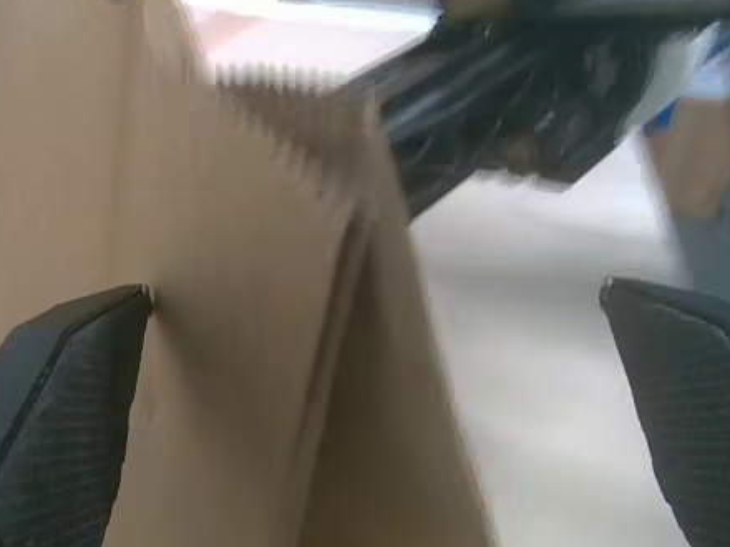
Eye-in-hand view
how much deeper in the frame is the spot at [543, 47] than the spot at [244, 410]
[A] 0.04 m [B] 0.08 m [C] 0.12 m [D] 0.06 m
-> [D] 0.06 m
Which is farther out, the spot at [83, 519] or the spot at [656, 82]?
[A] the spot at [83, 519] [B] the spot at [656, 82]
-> [B] the spot at [656, 82]
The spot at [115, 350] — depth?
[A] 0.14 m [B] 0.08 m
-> [B] 0.08 m
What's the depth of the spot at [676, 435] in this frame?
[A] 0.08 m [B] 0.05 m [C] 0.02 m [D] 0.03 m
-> [A] 0.08 m
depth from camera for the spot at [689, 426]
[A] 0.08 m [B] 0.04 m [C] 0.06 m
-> [A] 0.08 m
